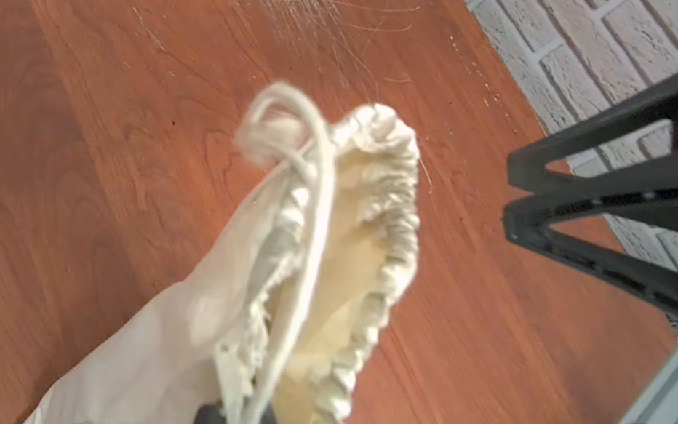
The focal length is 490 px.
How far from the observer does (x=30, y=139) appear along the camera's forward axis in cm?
34.8

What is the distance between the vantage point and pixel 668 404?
644 millimetres

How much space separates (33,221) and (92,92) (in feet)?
0.39

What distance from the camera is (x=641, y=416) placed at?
2.021 feet

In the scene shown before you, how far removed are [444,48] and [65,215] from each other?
1.675 ft

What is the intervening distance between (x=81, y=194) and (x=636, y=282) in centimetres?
34.3

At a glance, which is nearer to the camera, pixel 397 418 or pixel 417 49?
pixel 397 418

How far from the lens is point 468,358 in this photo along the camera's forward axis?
517 mm

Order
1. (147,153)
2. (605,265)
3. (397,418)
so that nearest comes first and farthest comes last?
(605,265), (147,153), (397,418)

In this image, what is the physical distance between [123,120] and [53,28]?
0.10m

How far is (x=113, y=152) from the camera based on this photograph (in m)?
0.38

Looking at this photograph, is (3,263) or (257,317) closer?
(257,317)

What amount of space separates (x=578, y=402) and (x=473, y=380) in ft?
0.44

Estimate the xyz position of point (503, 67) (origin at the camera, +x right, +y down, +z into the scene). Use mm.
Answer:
(215, -189, 710)

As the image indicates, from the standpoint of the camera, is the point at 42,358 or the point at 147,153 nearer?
the point at 42,358

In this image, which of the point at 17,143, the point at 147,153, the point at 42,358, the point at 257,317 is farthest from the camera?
the point at 147,153

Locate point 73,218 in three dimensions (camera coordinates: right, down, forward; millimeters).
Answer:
(-205, 6, 350)

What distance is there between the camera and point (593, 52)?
0.70 m

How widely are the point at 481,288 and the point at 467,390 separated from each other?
0.325ft

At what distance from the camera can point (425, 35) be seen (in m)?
0.65

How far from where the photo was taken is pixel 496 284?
1.871 ft

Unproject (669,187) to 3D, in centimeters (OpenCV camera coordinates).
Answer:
(10.4, -1.0, 18.6)

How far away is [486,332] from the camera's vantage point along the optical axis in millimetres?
540
